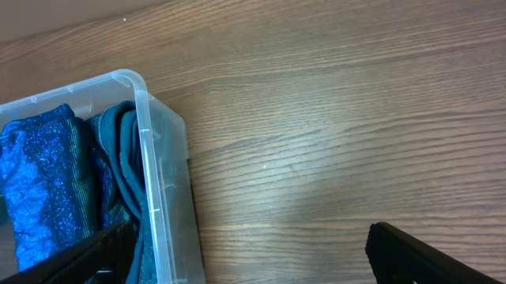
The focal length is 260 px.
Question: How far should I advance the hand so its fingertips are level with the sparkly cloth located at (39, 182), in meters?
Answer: 0.155 meters.

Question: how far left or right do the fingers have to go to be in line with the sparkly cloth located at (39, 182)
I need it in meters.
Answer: Left 0.226 meters.

